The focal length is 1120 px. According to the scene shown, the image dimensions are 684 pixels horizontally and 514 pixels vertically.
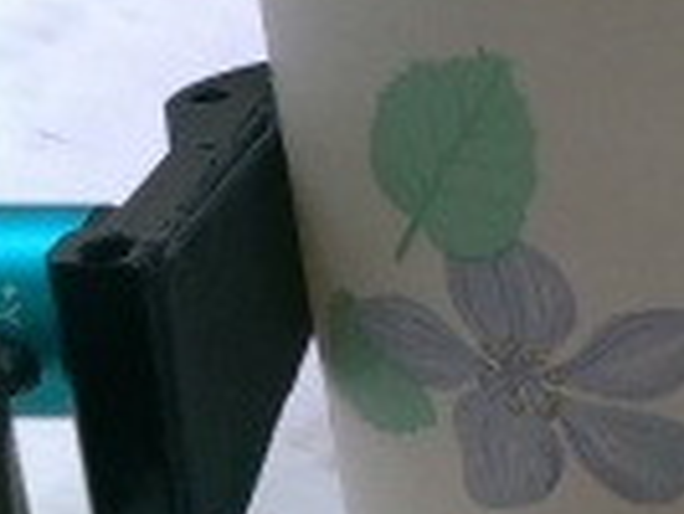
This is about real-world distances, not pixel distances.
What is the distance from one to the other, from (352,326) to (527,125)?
0.091 feet

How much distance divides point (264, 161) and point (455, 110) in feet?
0.07

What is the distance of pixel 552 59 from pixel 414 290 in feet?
0.08

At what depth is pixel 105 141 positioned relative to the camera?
0.26m

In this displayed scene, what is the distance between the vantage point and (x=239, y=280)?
84 millimetres

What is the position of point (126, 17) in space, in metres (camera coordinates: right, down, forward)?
(-0.053, -0.061, 0.291)

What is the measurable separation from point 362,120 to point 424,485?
0.03 meters

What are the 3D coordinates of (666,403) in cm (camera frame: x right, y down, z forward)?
(2.2, 1.0, 7.4)

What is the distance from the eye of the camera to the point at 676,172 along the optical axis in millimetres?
63

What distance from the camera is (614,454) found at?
0.08m

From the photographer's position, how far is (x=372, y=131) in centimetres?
7.4

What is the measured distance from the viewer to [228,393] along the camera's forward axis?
0.275 ft

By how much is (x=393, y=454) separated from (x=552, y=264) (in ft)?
0.09

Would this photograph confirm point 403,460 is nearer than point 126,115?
Yes

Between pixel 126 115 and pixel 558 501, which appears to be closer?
pixel 558 501

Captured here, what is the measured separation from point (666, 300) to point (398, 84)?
2.2cm

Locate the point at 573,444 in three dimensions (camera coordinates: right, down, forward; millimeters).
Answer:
(16, 13, 78)

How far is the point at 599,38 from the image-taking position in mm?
60

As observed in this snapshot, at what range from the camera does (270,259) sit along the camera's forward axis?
8.9cm

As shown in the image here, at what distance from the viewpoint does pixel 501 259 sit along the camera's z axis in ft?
0.24
